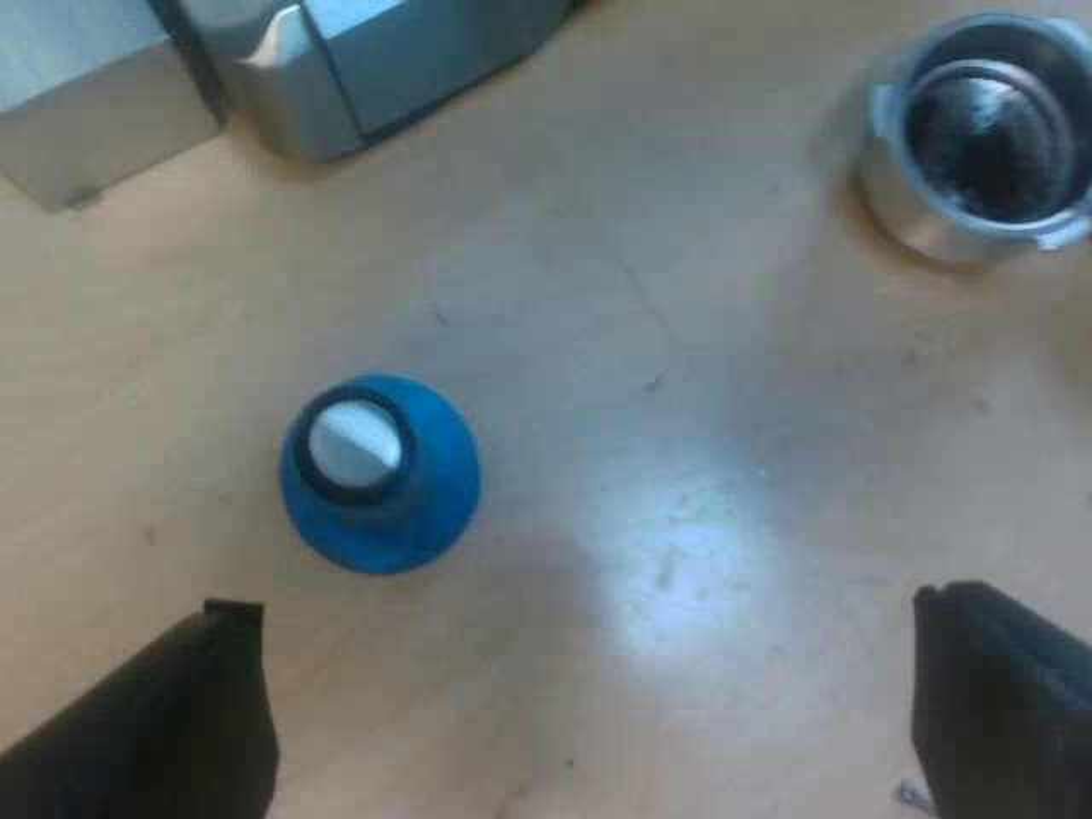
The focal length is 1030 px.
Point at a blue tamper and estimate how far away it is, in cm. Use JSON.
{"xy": [381, 476], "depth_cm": 20.5}
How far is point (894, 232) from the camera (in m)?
0.288
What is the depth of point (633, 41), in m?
0.301
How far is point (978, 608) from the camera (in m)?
0.107
